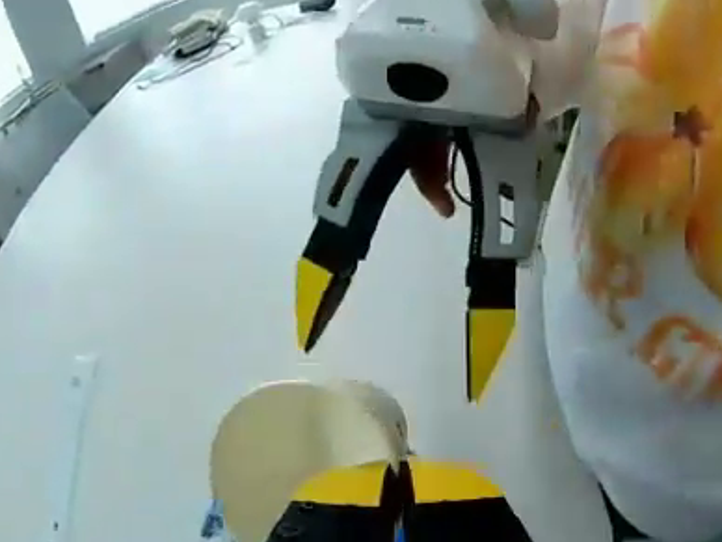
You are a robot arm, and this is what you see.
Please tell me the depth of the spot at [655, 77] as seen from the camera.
0.116 meters.
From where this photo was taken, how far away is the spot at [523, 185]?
0.163 meters.
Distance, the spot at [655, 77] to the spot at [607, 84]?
0.035 meters.
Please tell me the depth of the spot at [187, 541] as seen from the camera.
0.283 meters.
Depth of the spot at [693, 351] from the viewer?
0.122 meters.
